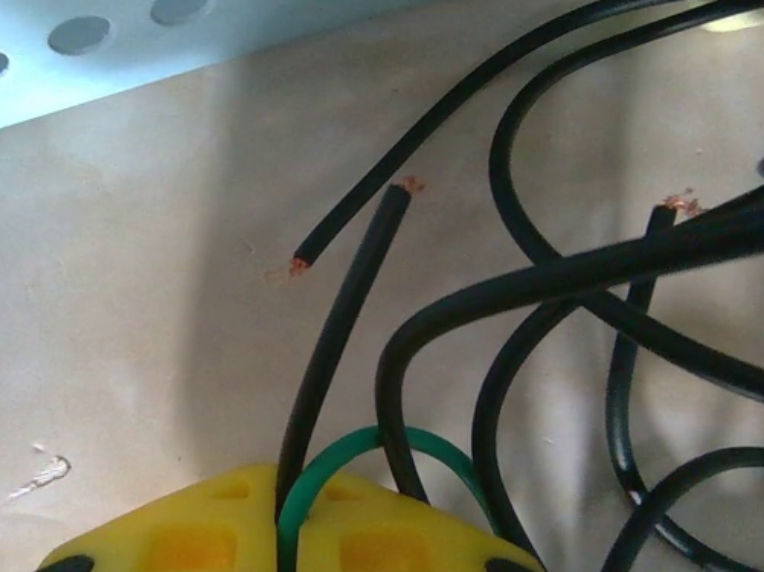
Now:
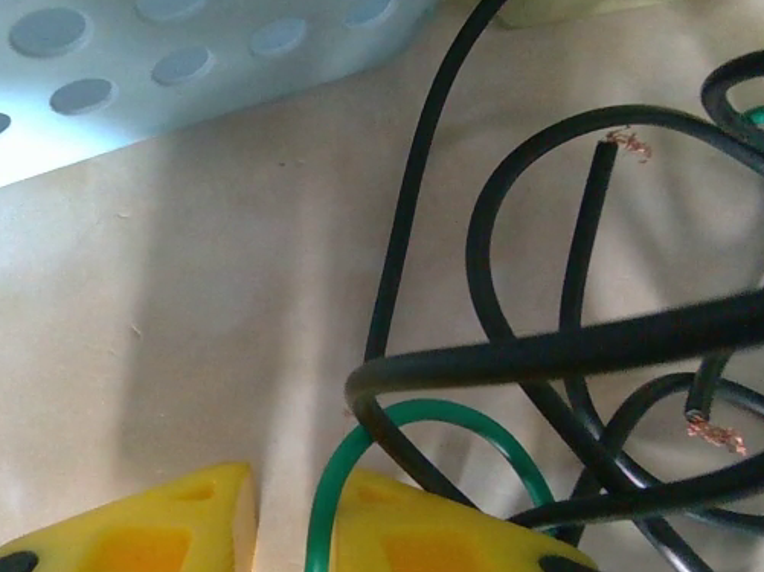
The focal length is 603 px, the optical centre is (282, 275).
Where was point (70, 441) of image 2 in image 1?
[182, 346]
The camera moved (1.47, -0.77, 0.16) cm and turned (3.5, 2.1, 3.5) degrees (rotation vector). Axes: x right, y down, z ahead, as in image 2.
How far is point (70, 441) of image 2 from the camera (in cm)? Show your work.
Match in image 1: (182, 346)
Lens distortion: small
Corrected for the turn = (182, 346) rotated by (-3.5, -2.1, -3.5) degrees = (164, 391)
Shift in x = 164 - 70 = 94 px
Pixels from centre = 164 - 282 = -118 px
Depth = (focal length * move right - pixels from centre * move ahead) / shift = (603 * 1.47 - (-118) * 0.16) / 94 = (886.41 - (-18.88)) / 94 = 905.29 / 94 = 9.6 cm
